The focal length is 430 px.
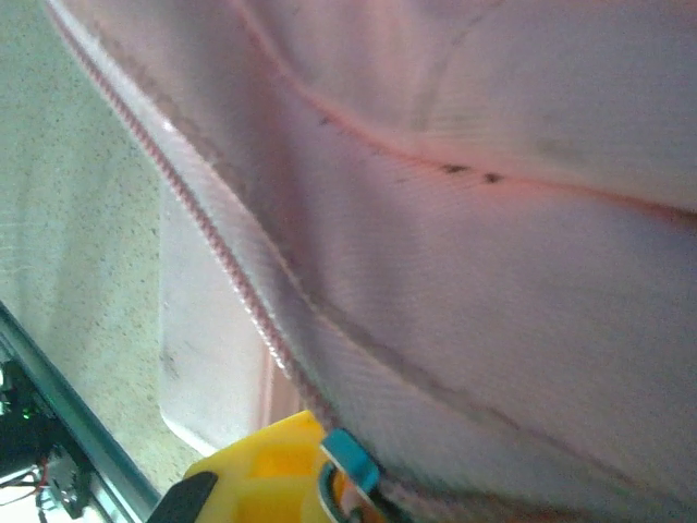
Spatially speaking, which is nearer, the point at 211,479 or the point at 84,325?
the point at 211,479

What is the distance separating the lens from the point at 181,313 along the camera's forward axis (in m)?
0.226

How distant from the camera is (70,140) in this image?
34.8 centimetres

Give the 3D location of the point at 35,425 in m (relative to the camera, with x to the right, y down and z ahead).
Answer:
(-0.313, 0.159, 0.419)

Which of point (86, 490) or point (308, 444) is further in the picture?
point (86, 490)

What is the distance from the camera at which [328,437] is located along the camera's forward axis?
7.3 cm

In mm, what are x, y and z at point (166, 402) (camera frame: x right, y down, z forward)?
(-105, 78, 243)

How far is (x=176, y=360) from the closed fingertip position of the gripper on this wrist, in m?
0.170

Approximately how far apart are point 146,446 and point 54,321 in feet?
0.573

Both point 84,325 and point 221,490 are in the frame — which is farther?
point 84,325

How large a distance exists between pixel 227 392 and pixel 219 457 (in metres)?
0.153

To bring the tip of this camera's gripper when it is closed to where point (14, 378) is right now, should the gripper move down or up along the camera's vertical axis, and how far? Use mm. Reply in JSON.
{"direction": "down", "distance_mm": 91}

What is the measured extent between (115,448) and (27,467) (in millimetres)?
135

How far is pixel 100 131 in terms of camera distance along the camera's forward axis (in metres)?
0.316

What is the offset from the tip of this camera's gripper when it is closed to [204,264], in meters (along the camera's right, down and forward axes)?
(-0.074, -0.035, 0.118)

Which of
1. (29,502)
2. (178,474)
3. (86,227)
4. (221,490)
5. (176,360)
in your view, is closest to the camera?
(221,490)

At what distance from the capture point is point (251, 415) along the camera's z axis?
20.5 cm

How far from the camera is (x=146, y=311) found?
11.99 inches

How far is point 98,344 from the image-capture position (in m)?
0.355

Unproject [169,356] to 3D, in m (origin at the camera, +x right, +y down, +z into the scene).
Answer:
(-0.101, 0.051, 0.236)

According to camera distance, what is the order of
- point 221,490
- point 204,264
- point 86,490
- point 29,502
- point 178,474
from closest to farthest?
point 221,490, point 204,264, point 178,474, point 86,490, point 29,502

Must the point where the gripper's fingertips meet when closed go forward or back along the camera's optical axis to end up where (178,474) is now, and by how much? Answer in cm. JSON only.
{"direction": "forward", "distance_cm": 20.7}

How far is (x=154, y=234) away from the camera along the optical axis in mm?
288

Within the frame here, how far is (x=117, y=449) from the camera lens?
13.96 inches

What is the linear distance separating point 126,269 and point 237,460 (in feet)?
0.949

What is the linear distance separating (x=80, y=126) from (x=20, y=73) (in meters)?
0.129

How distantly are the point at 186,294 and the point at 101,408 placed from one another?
220 millimetres
